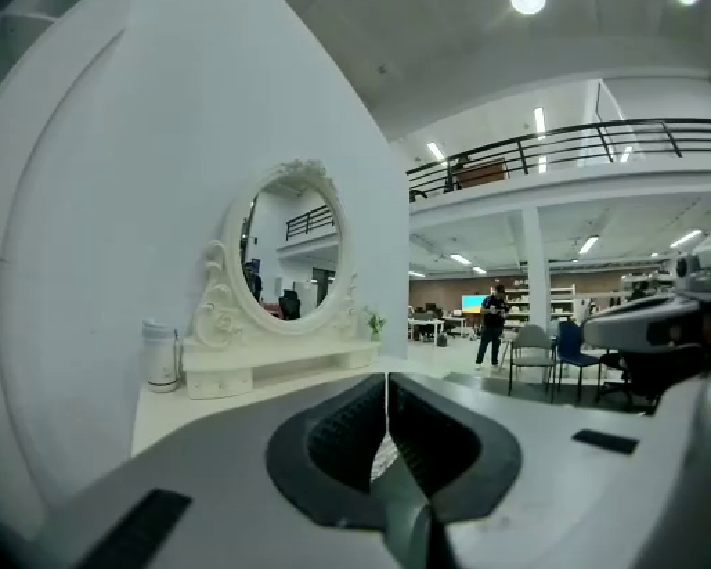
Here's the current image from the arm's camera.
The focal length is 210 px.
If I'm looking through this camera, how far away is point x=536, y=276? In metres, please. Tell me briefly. Looks like 2.07 meters.
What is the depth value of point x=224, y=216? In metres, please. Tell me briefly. Roughly 0.63 meters.
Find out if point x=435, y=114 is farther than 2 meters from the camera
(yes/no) yes
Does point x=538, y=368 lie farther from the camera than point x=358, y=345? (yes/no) yes
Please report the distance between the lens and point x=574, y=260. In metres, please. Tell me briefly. Somewhere near 3.63 meters.
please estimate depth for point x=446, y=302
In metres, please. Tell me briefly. Its depth is about 5.38 meters.
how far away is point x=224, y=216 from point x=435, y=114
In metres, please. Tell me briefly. That's roughly 5.10 meters.
